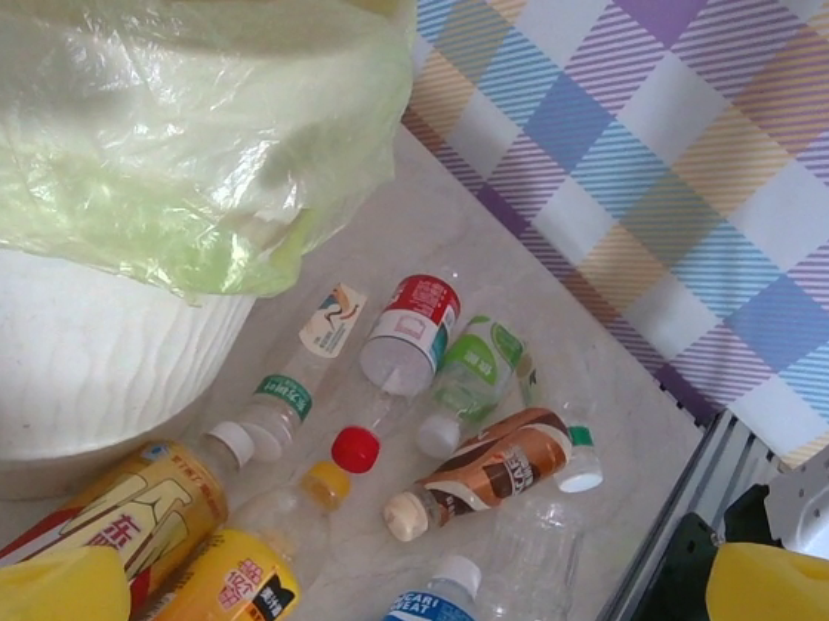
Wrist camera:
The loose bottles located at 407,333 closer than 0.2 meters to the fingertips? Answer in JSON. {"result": false}
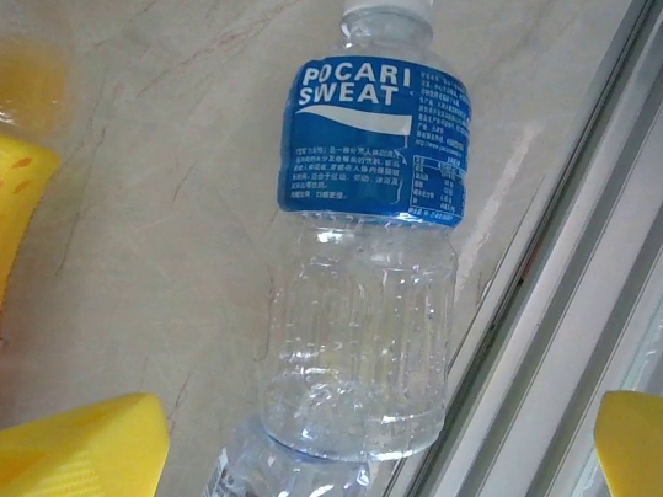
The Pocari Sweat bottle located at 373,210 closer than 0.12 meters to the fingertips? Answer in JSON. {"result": true}
